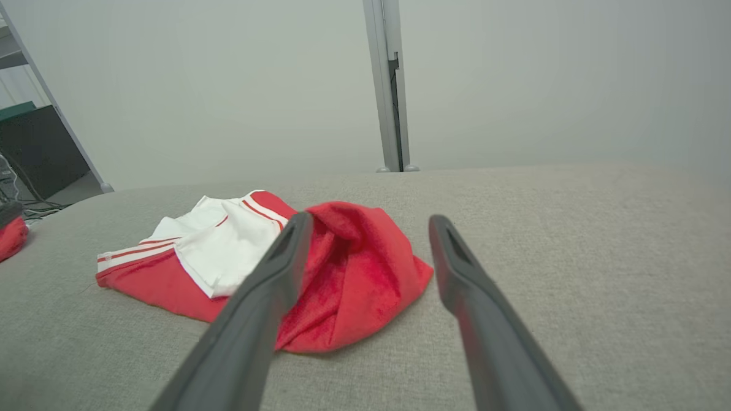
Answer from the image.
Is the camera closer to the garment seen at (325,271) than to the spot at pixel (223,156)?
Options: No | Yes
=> Yes
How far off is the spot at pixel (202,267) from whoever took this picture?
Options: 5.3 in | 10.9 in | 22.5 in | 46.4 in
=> 10.9 in
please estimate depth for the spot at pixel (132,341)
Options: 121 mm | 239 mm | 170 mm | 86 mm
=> 239 mm
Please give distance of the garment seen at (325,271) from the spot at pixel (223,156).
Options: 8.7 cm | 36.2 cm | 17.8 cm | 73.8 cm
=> 73.8 cm
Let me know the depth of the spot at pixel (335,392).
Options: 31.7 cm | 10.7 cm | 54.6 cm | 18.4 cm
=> 18.4 cm
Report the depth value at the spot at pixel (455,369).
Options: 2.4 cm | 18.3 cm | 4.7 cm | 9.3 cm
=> 18.3 cm
